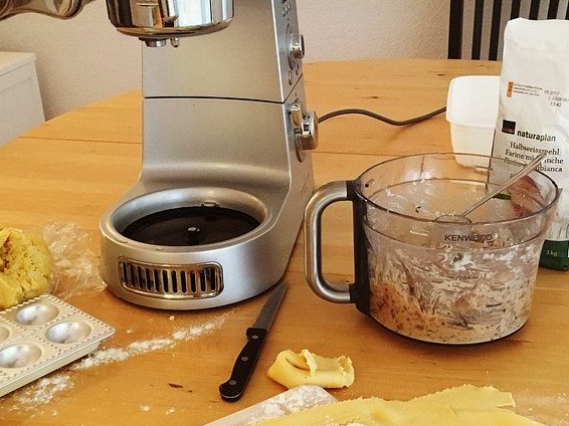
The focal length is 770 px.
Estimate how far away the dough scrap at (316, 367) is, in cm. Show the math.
Endpoints: (267, 369), (354, 369)
Physical span ≈ 8.0 cm
Apparent span = 354 − 267 = 87 px
Depth = focal length × physical span ÷ apparent span = 770 × 8.0 ÷ 87 = 70.8 cm
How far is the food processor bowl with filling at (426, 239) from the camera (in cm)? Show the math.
Endpoints: (302, 217), (554, 217)
Physical span ≈ 23.8 cm
Apparent span = 554 − 302 = 252 px
Depth = focal length × physical span ÷ apparent span = 770 × 23.8 ÷ 252 = 72.7 cm
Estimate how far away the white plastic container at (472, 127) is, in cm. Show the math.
Endpoints: (474, 75), (468, 167)
Physical span ≈ 14.6 cm
Apparent span = √((474 − 468)² + (167 − 75)²) = 92 px
Depth = focal length × physical span ÷ apparent span = 770 × 14.6 ÷ 92 = 122.2 cm
